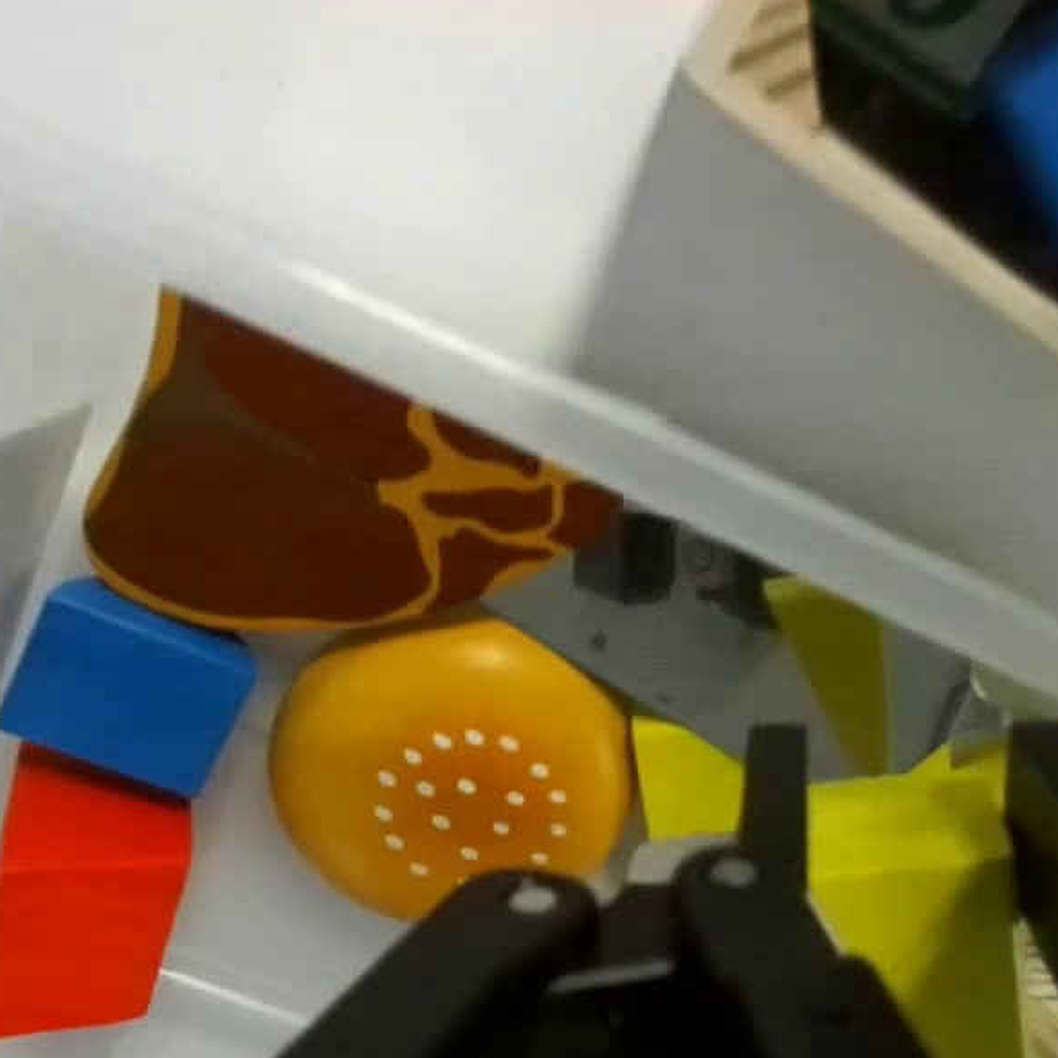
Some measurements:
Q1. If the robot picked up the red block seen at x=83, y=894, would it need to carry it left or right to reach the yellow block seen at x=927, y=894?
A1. Right

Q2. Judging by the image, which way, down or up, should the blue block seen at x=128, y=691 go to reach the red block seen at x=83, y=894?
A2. Down

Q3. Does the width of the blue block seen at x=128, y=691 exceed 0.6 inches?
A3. Yep

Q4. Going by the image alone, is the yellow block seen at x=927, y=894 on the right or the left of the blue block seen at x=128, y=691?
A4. Right

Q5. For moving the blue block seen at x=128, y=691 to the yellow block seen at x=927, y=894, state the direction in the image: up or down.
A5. Down

